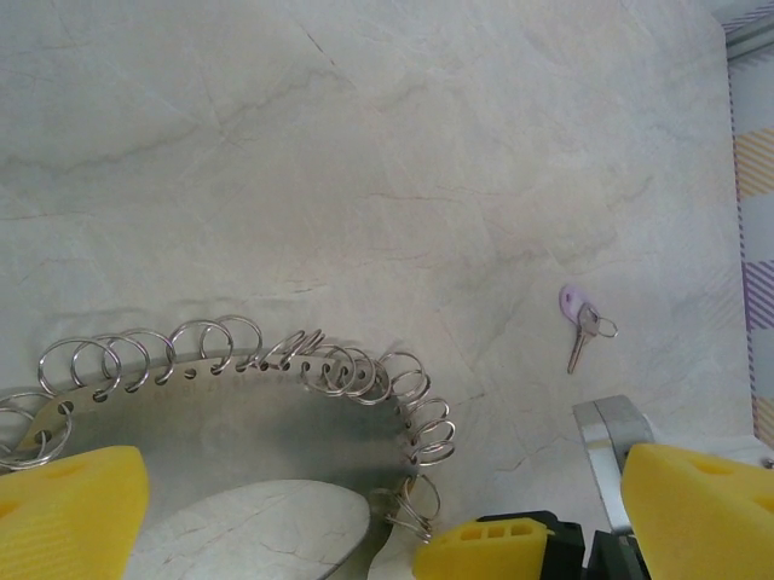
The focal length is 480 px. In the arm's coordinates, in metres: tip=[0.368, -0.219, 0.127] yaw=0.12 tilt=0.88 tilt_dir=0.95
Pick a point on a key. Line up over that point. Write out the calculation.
Key: at (587, 317)
Spot straight below the gripper: (200, 421)
Gap right in the picture ≈ 0.268 m
Gap up in the picture ≈ 0.052 m
Picture right, in the arm's axes = (cos(yaw), sin(yaw)) = (cos(0.12), sin(0.12)) = (0.993, 0.120)
Picture up, in the arm's axes = (-sin(yaw), cos(yaw)) = (-0.120, 0.993)
Move = gap right · picture right + gap up · picture up = 0.268 · (0.993, 0.120) + 0.052 · (-0.120, 0.993) = (0.260, 0.084) m
New position = tip + move = (0.368, -0.219) + (0.260, 0.084) = (0.628, -0.135) m
Length of the move = √(0.260² + 0.084²) = 0.273 m
Already lined up (within 0.02 m)? 0.273 ≥ 0.02, so no
